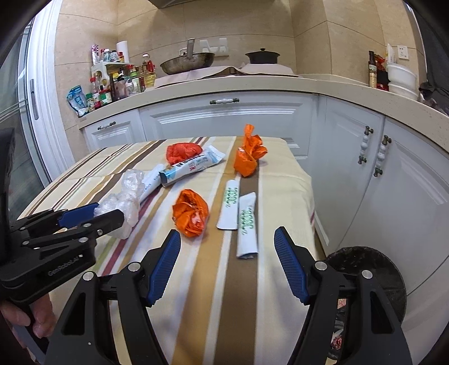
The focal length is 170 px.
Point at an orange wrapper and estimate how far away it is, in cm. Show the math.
Position in the image: (191, 212)
Opposite edges: (173, 204), (206, 223)
Span in pixels = √((206 - 173)² + (223 - 204)²) = 38 px
Actual span ≈ 4.1 cm
Distance = focal length × actual span / span in pixels = 170 × 4.1 / 38 = 18.3 cm
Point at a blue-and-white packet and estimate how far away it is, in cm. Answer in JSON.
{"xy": [191, 166], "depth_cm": 27.9}
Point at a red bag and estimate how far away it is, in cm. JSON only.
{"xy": [181, 152], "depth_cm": 31.7}
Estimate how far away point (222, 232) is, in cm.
19.0
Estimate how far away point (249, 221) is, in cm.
18.2
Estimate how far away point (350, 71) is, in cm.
54.7
